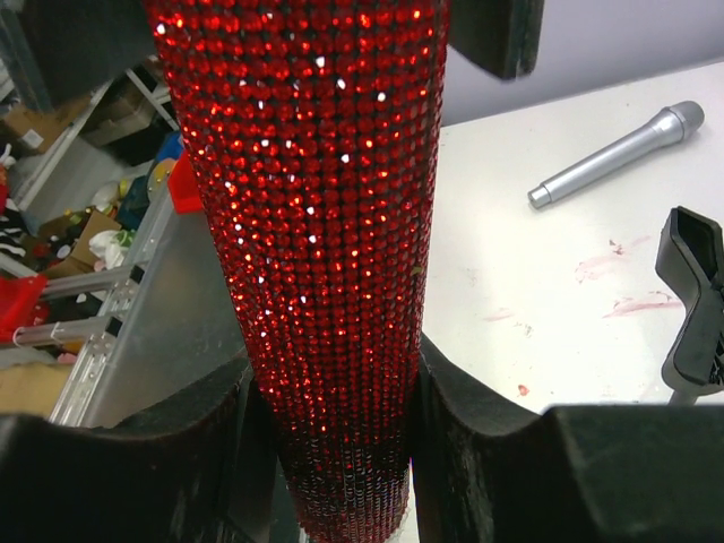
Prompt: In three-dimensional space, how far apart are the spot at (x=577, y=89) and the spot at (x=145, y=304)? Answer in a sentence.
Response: The distance from the spot at (x=577, y=89) to the spot at (x=145, y=304) is 86 cm.

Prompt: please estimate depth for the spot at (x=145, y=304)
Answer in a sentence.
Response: The spot at (x=145, y=304) appears at a camera distance of 82 cm.

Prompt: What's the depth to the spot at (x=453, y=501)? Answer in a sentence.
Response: The spot at (x=453, y=501) appears at a camera distance of 7 cm.

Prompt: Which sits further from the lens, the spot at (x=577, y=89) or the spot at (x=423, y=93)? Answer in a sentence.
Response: Out of the spot at (x=423, y=93) and the spot at (x=577, y=89), the one further from the camera is the spot at (x=577, y=89).

